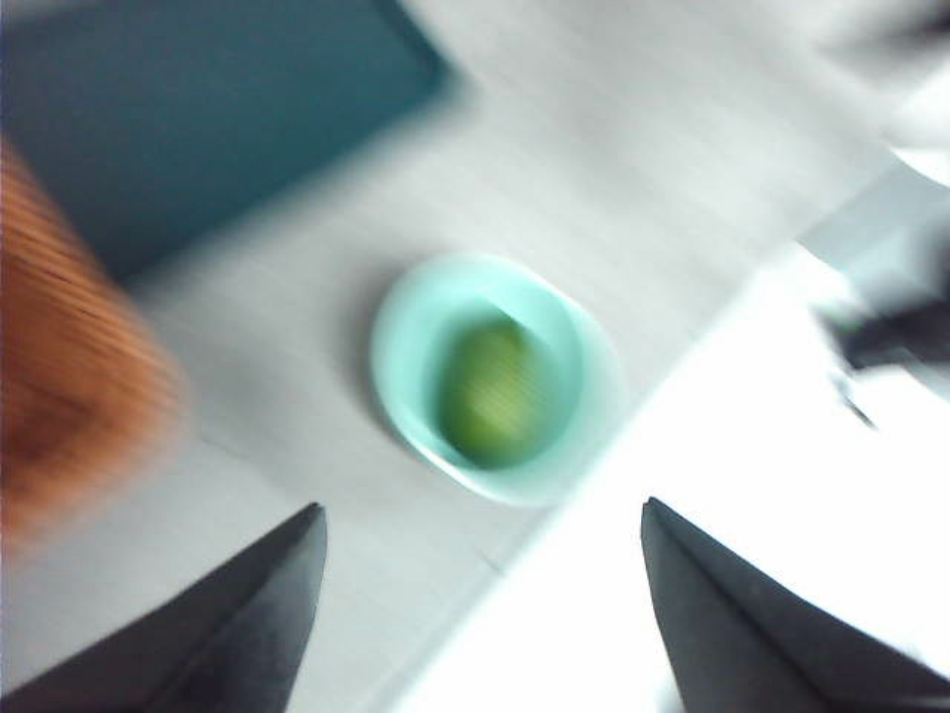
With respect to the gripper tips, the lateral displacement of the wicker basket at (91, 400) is 171 mm left.
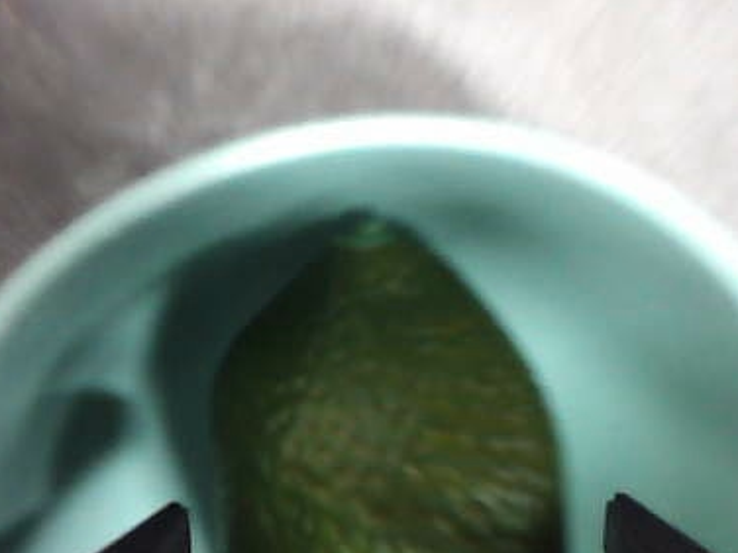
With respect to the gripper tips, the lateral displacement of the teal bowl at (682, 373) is 41 mm right.
